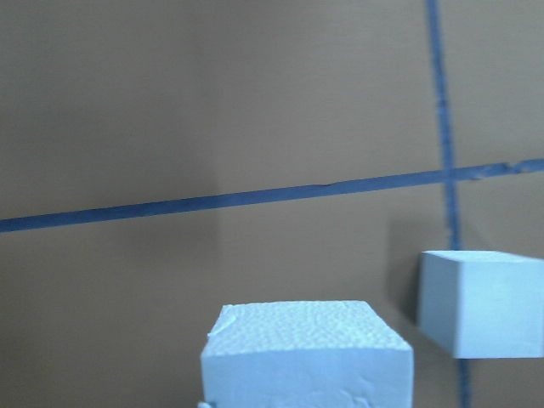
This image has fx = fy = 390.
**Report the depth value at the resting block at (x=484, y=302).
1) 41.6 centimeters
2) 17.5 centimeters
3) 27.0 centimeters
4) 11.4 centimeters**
3)

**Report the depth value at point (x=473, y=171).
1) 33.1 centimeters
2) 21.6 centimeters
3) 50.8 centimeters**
1)

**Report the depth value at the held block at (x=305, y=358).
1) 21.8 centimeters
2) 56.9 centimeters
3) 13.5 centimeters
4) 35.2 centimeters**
3)

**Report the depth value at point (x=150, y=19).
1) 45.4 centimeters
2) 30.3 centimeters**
2)

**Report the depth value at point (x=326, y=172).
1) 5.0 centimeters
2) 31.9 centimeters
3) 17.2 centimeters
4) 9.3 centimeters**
2)

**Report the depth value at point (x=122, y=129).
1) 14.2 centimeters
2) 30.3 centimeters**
2)

